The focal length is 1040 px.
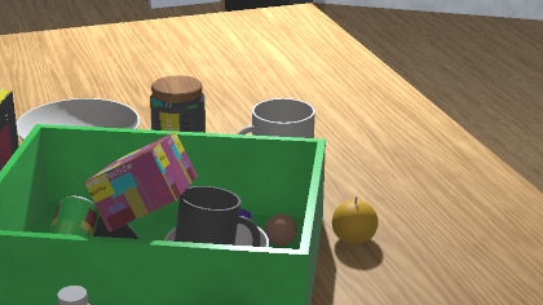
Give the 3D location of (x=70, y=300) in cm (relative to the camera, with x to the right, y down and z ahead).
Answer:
(-20.7, 15.2, 105.8)

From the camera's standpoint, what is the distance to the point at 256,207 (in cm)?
144.2

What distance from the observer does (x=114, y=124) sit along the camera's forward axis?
1673 millimetres

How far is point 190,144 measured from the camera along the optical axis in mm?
1411

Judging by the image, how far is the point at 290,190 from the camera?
1.425m

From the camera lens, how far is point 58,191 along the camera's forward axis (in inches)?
57.72

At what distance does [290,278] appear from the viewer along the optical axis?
3.751ft

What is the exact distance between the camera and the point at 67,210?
1.267 m

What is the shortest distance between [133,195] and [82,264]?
0.099 m

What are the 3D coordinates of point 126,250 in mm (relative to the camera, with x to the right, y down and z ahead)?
(-162, 108, 1151)

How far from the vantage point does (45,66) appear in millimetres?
1971

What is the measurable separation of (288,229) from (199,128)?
26.6 cm

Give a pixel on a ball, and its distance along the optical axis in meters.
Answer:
[281,229], 1.347 meters

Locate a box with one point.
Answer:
(141,182)

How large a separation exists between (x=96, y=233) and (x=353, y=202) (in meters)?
0.345
